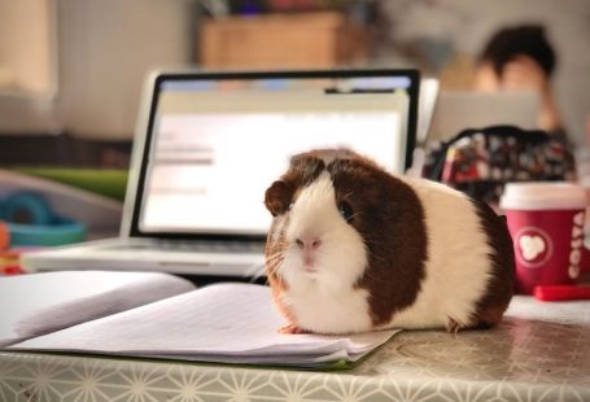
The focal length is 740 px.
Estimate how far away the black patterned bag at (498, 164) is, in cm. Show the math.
Endpoints: (421, 174), (574, 157)
True size ≈ 21.8 cm
Size in the image = √((574 - 421)² + (174 - 157)²) = 154 px
Distance = focal length · true size / size in the image = 740 · 21.8 / 154 = 104.8 cm
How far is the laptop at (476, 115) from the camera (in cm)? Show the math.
Endpoints: (432, 117), (539, 103)
True size ≈ 18.9 cm
Size in the image = √((539 - 432)² + (117 - 103)²) = 108 px
Distance = focal length · true size / size in the image = 740 · 18.9 / 108 = 129.5 cm
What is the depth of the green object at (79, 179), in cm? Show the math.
Endpoints: (13, 168), (128, 177)
True size ≈ 22.6 cm
Size in the image = √((128 - 13)² + (177 - 168)²) = 115 px
Distance = focal length · true size / size in the image = 740 · 22.6 / 115 = 145.4 cm
